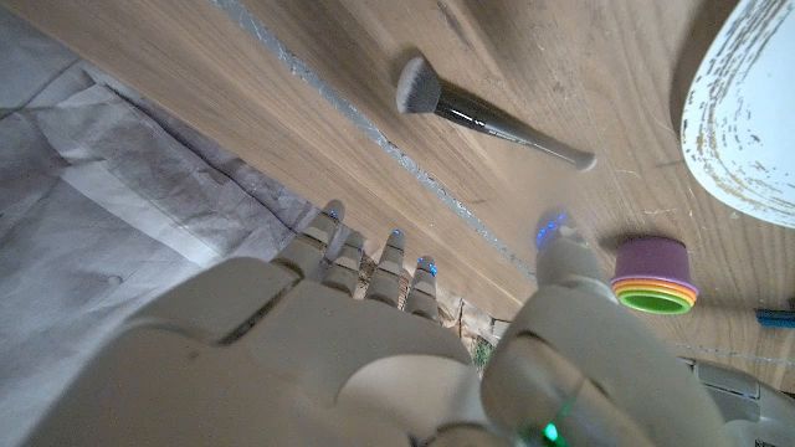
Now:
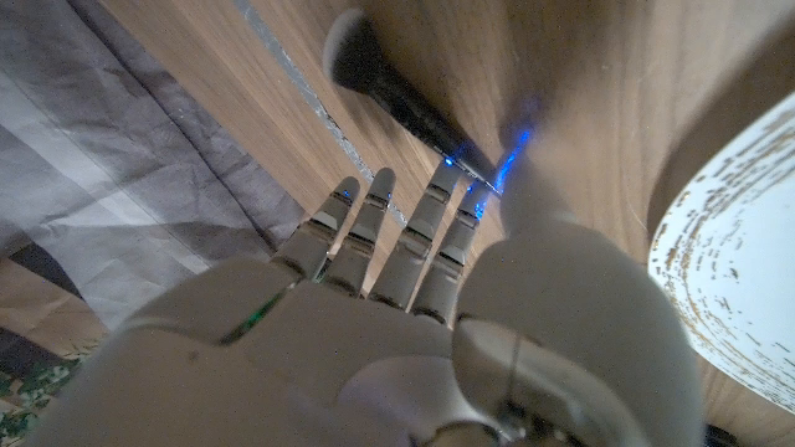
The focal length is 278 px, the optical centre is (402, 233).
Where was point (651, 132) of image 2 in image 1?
[653, 61]
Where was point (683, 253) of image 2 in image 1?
[708, 137]
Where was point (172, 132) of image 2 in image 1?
[251, 203]
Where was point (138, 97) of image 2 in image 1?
[224, 184]
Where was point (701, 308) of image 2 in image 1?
[741, 177]
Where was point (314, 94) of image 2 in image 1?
[376, 129]
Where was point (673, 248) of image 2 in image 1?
[699, 136]
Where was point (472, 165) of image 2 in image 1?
[520, 135]
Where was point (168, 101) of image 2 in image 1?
[243, 179]
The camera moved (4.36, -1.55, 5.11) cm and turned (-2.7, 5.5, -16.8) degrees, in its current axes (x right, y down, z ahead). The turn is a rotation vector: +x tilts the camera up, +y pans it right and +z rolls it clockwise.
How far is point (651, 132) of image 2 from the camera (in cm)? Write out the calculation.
Same point in image 1: (653, 61)
Lens distortion: small, but non-square pixels can throw off triangulation
Depth by eye ≈ 10.1 cm
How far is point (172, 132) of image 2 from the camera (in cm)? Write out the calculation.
Same point in image 1: (251, 203)
Lens distortion: small
Without the rotation = (251, 203) rotated by (2.7, -5.5, 16.8) degrees = (232, 138)
Disparity in x = 232 - 172 = 60 px
Pixels from centre = 232 - 402 = -170 px
Depth = (focal length × move right - pixels from centre × move ahead) / disparity = (278 × 4.36 - (-170) × 5.11) / 60 = (1212.08 - (-868.7)) / 60 = 2080.78 / 60 = 34.7 cm
